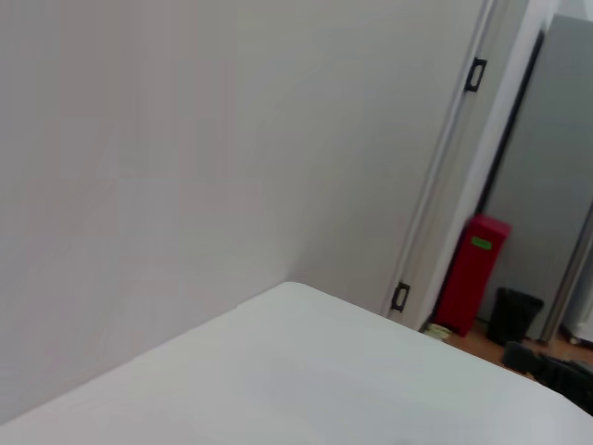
- the spot at (147, 62) distance to camera (cm): 38.0
- red bin (x, y): (470, 275)
